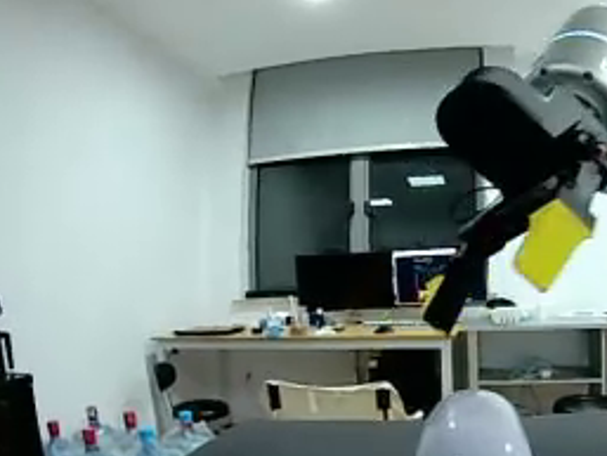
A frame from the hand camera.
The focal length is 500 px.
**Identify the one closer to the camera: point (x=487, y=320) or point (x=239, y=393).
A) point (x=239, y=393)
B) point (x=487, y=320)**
B) point (x=487, y=320)

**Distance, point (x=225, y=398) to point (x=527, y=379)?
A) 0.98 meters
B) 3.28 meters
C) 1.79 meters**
C) 1.79 meters

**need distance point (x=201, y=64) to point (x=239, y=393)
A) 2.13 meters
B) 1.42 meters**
A) 2.13 meters

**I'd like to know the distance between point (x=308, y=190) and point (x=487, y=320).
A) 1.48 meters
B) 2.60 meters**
A) 1.48 meters

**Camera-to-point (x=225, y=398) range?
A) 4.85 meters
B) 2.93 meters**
B) 2.93 meters

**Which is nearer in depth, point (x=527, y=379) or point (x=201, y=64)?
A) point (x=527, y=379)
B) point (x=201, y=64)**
A) point (x=527, y=379)

